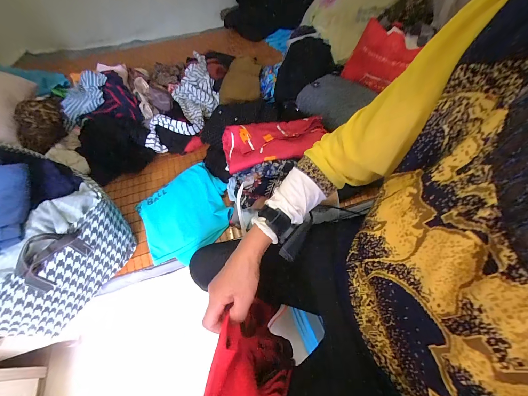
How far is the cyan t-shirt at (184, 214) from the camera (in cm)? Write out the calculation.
Opposite edges: (146, 241), (226, 184)
True size ~ 27.0 cm
Apparent size = sqrt((226 - 146)**2 + (241 - 184)**2) = 98 px
Focal length ~ 240 px
Depth = focal length * true size / apparent size = 240 * 27.0 / 98 = 66.1 cm
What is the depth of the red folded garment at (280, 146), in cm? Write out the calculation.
Opposite edges: (223, 151), (324, 127)
True size ~ 24.9 cm
Apparent size = sqrt((324 - 223)**2 + (151 - 127)**2) = 104 px
Depth = focal length * true size / apparent size = 240 * 24.9 / 104 = 57.5 cm
